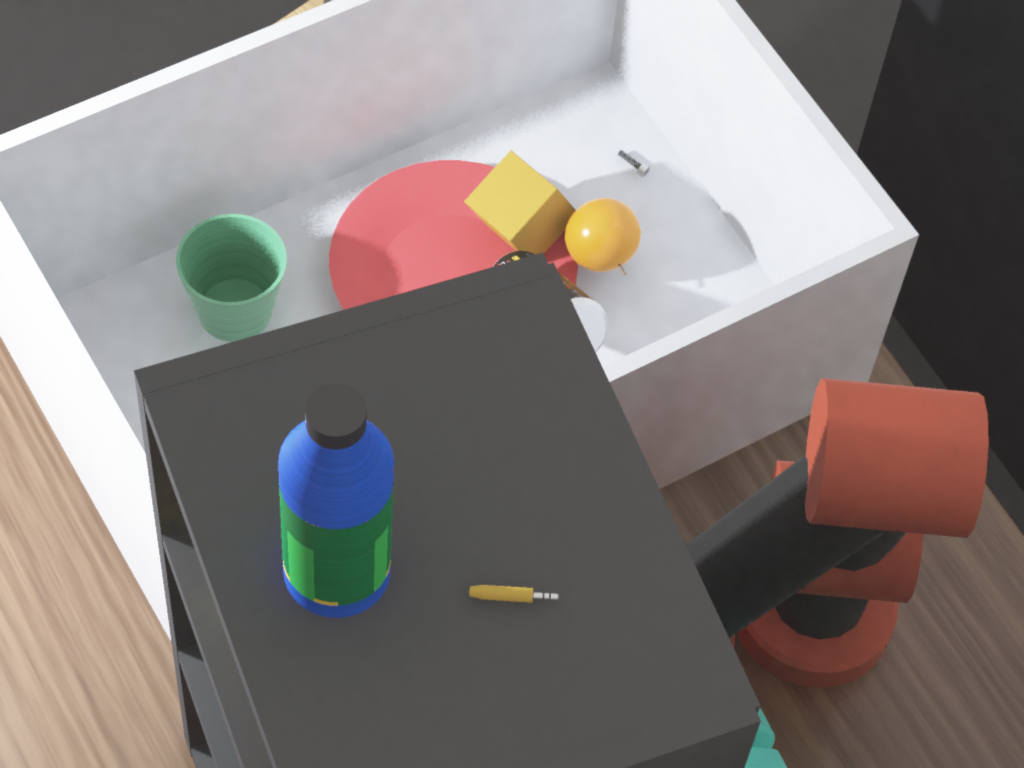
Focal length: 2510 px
Operator: Depth check: which is nearer the camera, the plug @ (508, 593) or the cup @ (232, 274)?
Robot: the plug
Operator: What is the depth value of the block @ (521, 205)? [cm] No need to be exact. Write numbers in words.
Robot: two hundred four centimetres
Operator: Measure the straight-line distance from the bolt @ (634, 163) to the block @ (521, 205). [cm] No need to be exact. Write numbers in words.
Robot: fifteen centimetres
Operator: Give me the range from the camera to the bolt @ (634, 163). [cm] No need to be exact. Write numbers in words.
Robot: two hundred fifteen centimetres
